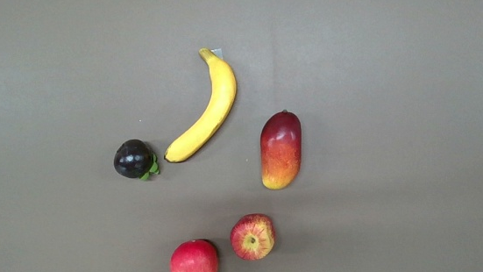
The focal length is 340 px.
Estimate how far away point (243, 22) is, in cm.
54.3
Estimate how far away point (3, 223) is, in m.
0.614
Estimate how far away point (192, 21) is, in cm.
55.0
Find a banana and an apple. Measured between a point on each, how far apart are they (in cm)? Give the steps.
Banana: at (198, 133), depth ≈ 53.3 cm
Apple: at (253, 233), depth ≈ 51.5 cm
Offset across the image ≈ 17.5 cm
Depth offset = 53.3 - 51.5 = 1.8 cm
Straight-line distance = sqrt(offset across the image^2 + depth offset^2) = sqrt(17.5^2 + 1.8^2) = 17.6 cm
